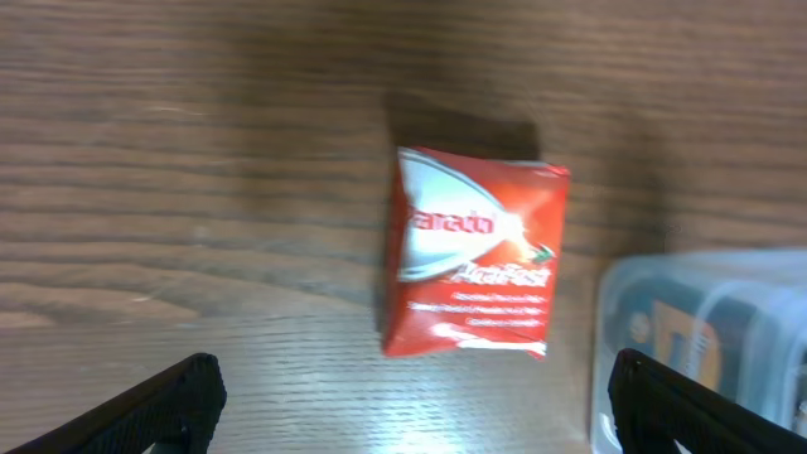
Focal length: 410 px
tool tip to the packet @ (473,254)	2.9in
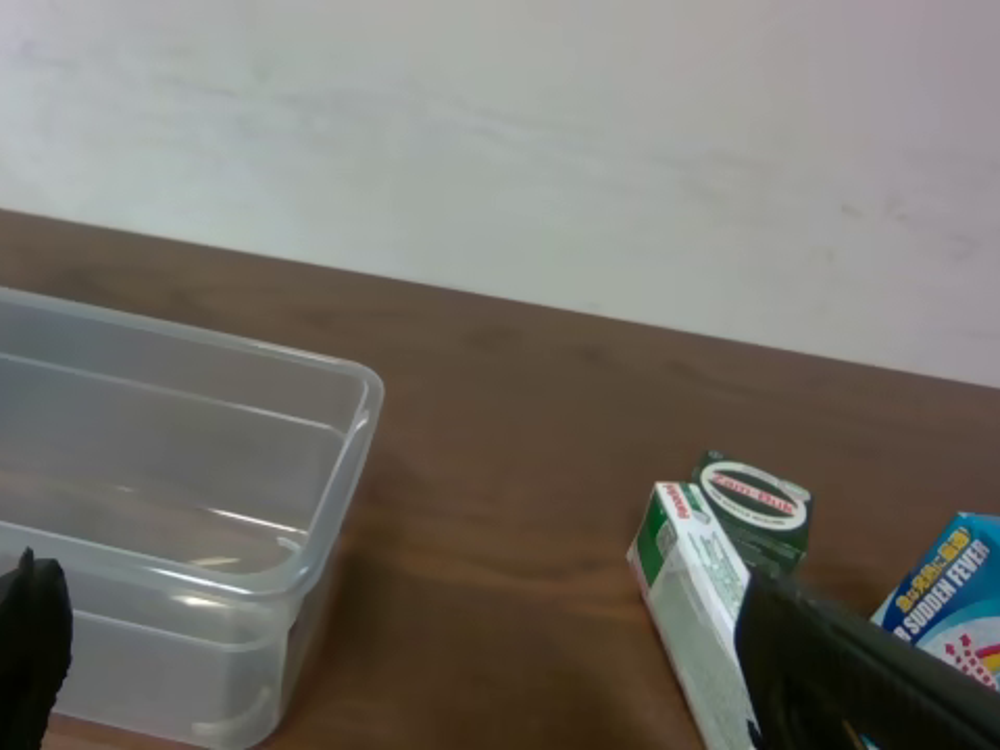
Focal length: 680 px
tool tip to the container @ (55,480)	11.8in
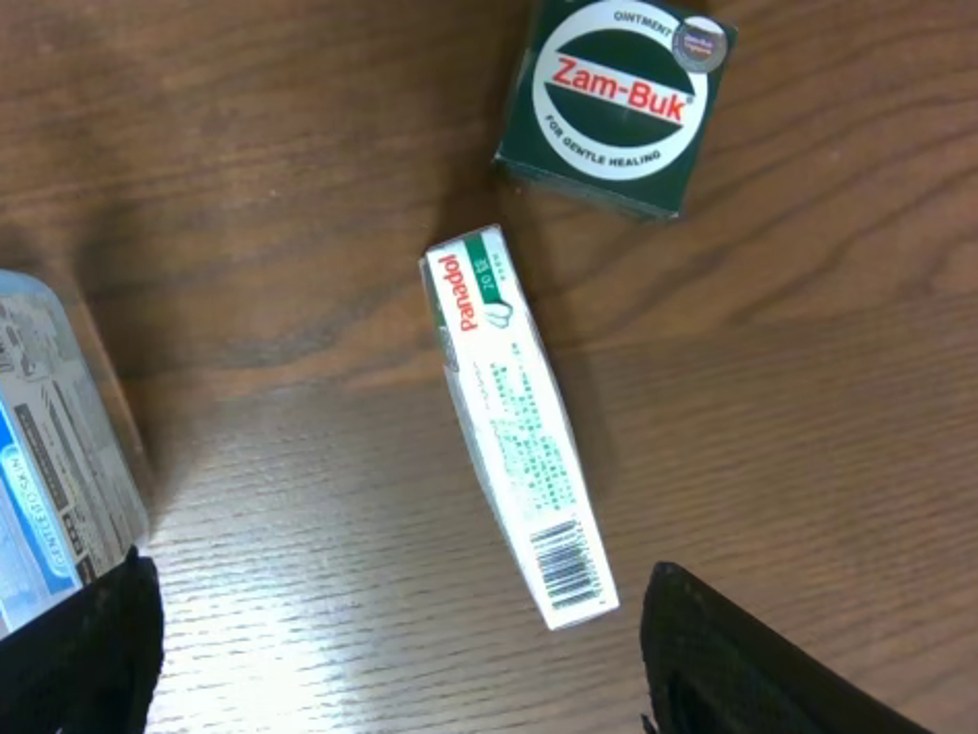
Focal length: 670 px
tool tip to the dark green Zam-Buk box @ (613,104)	7.0in
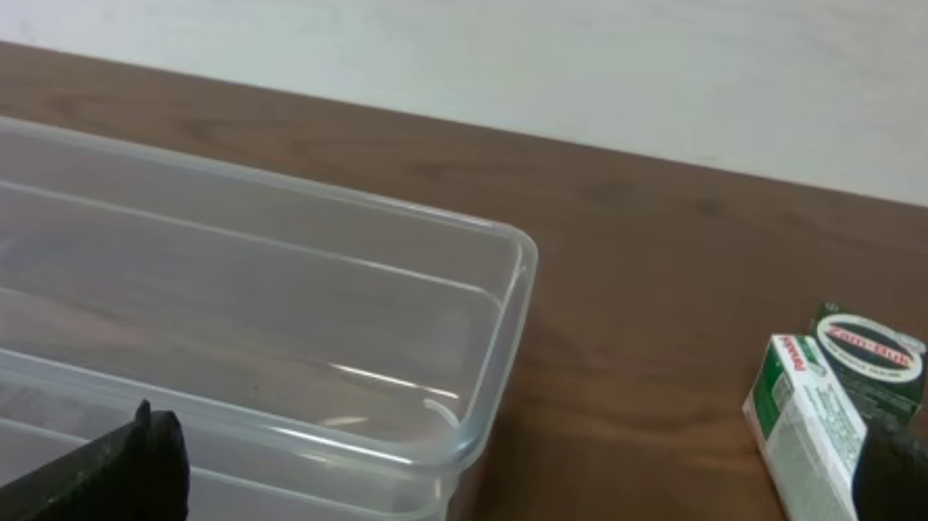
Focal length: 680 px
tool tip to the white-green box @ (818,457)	8.7in
